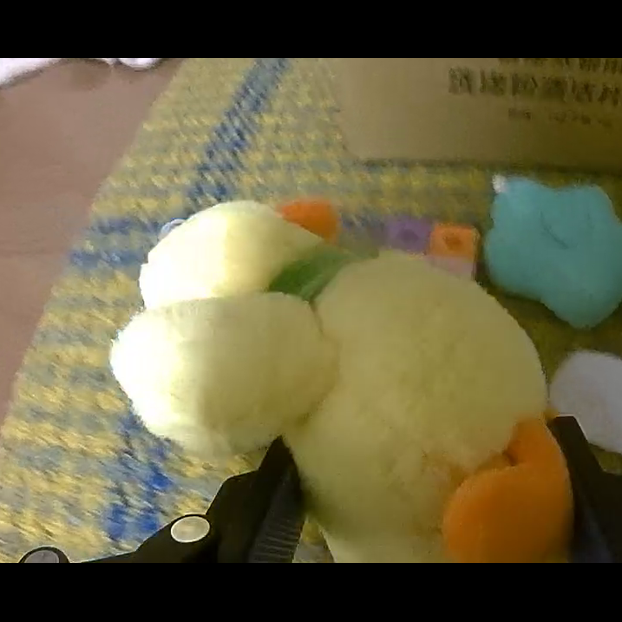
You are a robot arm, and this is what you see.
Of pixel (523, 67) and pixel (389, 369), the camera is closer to pixel (389, 369).
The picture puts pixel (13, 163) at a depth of 37.7 centimeters.
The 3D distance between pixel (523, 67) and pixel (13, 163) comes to 38.0 centimeters.
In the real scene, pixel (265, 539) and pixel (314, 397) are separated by 2.7 centimeters, point to point.
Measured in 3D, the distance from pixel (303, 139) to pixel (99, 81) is 25.7 centimeters.
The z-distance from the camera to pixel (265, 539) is 8.3 centimeters.
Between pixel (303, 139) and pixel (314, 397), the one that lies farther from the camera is pixel (303, 139).
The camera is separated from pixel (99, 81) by 43.8 centimeters.
